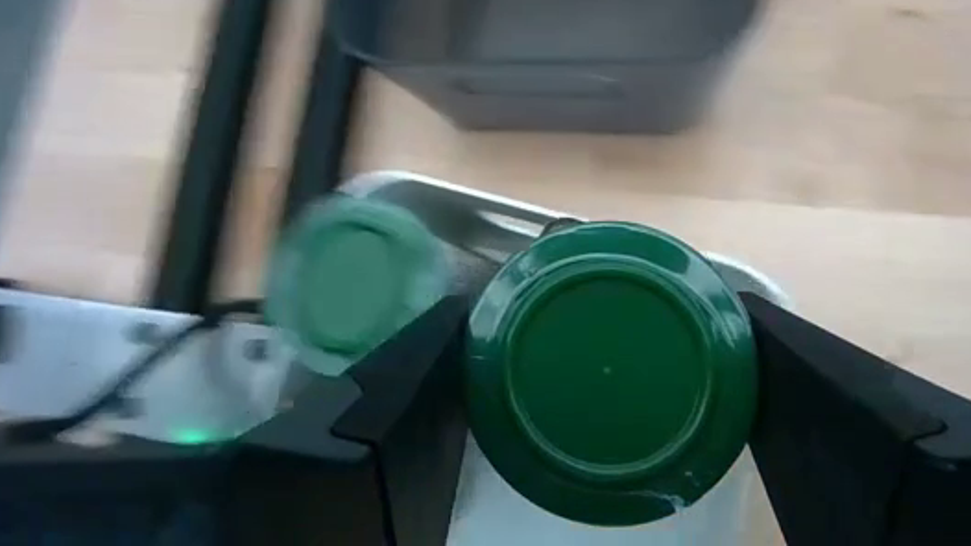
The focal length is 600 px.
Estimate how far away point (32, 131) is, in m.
0.316
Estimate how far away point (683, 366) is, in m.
0.084
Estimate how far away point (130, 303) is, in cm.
28.0
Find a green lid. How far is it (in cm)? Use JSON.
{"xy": [610, 331], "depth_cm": 8.6}
